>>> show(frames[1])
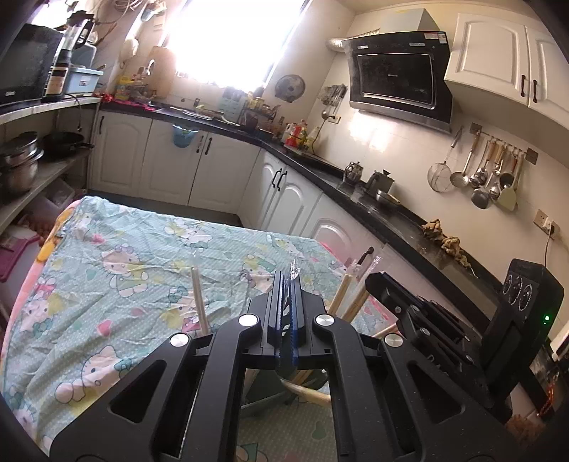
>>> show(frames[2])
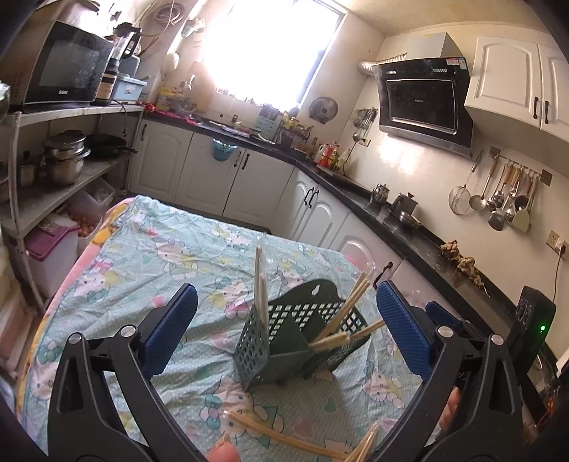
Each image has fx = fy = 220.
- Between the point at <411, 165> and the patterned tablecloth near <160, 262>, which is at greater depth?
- Probably the point at <411, 165>.
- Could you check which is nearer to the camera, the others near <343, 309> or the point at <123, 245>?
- the others near <343, 309>
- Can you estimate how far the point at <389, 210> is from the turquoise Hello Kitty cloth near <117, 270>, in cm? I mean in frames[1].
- 106.0 centimetres
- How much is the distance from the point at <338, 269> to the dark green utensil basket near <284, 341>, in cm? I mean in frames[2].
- My estimate is 44.3 centimetres.
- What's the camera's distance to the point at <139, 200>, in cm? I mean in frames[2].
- Looks like 51.8 centimetres.
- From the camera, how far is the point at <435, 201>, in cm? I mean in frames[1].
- 97.4 centimetres, roughly.
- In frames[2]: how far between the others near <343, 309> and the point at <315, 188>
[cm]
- About 114.8 centimetres, straight-line.
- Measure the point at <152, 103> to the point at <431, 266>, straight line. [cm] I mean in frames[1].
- Roughly 189.8 centimetres.
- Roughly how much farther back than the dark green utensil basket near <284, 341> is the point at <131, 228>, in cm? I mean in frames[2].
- 14.8 centimetres.
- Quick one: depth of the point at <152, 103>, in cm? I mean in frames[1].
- Close to 125.3 centimetres.
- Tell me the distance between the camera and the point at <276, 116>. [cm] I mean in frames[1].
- Maybe 192.5 centimetres.
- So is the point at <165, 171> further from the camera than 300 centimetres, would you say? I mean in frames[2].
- No.
